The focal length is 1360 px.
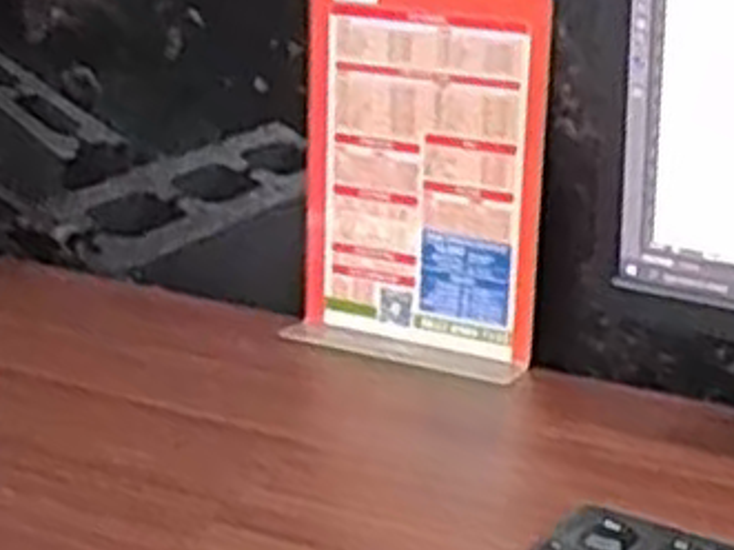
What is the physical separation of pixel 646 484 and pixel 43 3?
517 mm

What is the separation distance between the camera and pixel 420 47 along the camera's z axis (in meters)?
0.767

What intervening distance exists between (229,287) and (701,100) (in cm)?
41.8

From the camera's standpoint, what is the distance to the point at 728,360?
743 millimetres

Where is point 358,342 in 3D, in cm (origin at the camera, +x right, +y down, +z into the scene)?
(-0.5, 4.0, 81.7)

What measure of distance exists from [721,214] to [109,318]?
1.324 feet

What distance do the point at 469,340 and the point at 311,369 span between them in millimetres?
92

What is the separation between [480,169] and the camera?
766 mm

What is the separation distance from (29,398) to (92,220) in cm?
22.5

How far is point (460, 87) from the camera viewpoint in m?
0.762

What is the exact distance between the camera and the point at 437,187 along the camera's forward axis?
2.567ft

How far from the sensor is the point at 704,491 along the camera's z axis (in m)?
0.665

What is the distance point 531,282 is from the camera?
30.01 inches

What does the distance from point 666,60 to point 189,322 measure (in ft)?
1.211

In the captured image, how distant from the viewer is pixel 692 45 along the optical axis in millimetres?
586

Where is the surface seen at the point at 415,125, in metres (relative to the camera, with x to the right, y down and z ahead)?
(0.028, -0.085, 0.780)

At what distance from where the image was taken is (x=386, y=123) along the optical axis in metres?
0.789

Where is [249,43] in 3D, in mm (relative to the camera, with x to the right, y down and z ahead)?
(-70, -140, 837)
